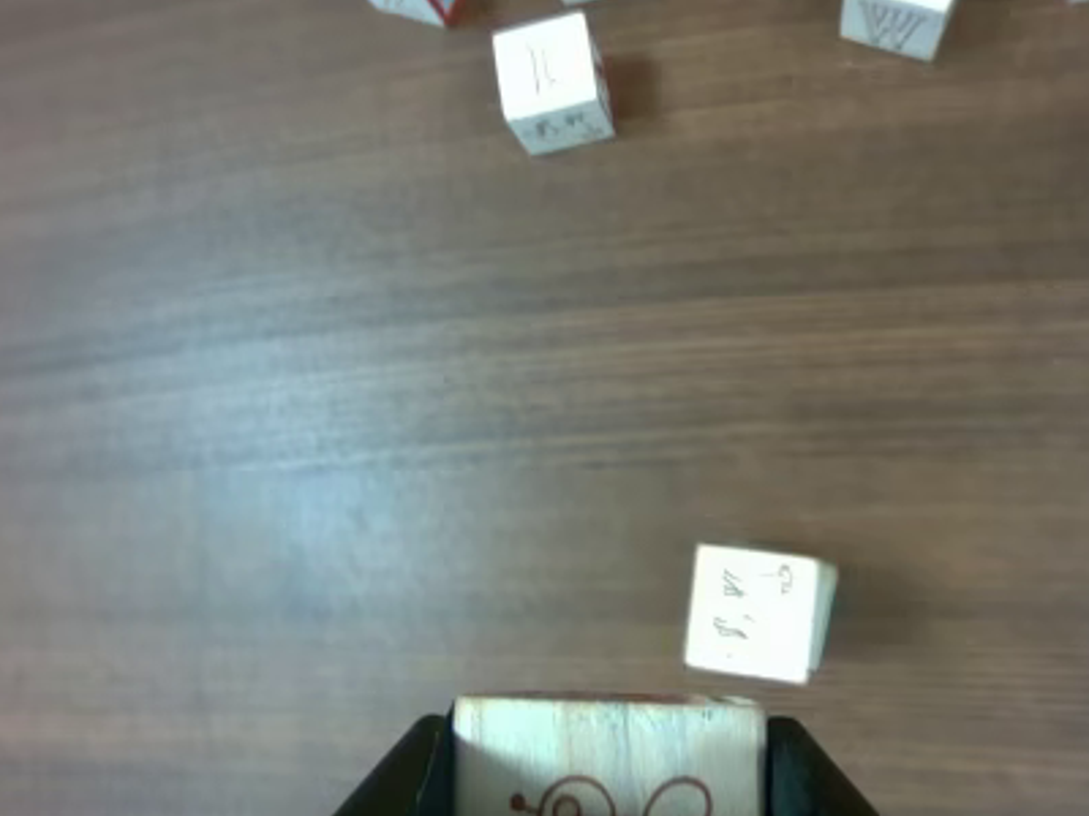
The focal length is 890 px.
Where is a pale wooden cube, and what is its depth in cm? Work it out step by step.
Pixel: (554, 96)
Edges: (537, 23), (567, 147)
Apparent size = sqrt((567 - 537)**2 + (147 - 23)**2) = 128 px
True size ~ 3.9 cm
Depth = focal length * true size / apparent size = 890 * 3.9 / 128 = 27.1 cm
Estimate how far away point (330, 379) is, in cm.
31.4
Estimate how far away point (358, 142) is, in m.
0.323
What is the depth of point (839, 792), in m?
0.074
